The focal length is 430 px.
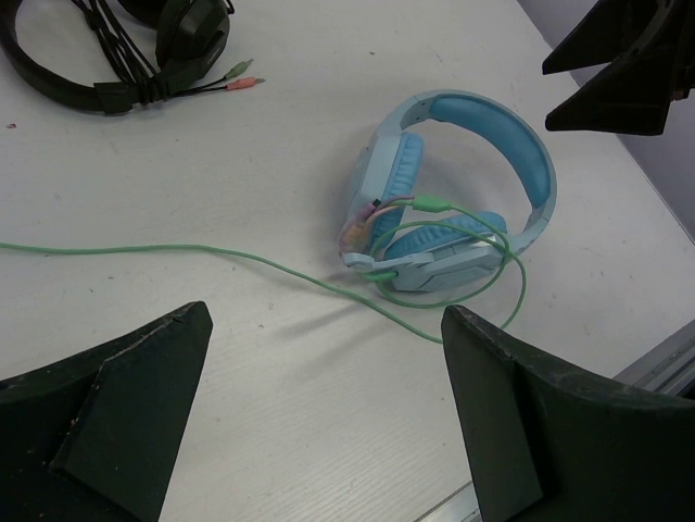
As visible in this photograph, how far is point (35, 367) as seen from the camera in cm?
28.9

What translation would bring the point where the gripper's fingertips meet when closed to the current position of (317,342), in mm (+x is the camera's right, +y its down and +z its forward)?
(-13, 49, 218)

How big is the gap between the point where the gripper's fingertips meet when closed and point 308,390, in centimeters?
21.7

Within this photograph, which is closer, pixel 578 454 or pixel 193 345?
pixel 578 454

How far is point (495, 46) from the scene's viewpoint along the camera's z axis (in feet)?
2.201

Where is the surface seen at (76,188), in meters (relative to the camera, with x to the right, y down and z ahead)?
(-0.216, -0.063, 0.348)

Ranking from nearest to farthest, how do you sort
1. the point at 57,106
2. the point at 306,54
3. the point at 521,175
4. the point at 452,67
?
the point at 57,106
the point at 521,175
the point at 306,54
the point at 452,67

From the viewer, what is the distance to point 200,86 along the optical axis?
42.9cm

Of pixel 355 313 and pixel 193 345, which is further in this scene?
pixel 355 313

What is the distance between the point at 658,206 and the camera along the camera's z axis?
2.127ft

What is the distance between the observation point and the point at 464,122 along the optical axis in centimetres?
43.9

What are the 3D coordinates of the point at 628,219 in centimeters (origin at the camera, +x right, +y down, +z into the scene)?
(41.5, -6.6, 60.6)

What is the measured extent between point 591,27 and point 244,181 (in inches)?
13.13

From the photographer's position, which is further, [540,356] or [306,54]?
[306,54]

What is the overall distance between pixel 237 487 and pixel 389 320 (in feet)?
0.619

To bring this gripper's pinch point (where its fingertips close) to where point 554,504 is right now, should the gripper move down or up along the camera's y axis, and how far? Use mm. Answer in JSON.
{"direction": "down", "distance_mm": 26}

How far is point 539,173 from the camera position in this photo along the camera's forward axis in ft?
1.357

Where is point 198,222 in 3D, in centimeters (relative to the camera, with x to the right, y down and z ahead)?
(-12.4, -3.7, 37.3)

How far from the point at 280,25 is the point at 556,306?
1.527ft

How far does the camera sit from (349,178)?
1.488 feet

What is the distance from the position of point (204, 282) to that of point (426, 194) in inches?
10.45

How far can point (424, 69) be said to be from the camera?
580mm

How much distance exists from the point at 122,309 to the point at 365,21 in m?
0.489

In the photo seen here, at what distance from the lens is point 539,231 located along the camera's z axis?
0.388m

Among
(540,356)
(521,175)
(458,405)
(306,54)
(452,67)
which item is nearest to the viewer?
(540,356)

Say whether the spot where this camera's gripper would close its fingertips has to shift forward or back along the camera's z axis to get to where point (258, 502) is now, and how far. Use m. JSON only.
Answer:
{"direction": "forward", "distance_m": 0.153}

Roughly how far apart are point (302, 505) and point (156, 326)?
0.252 metres
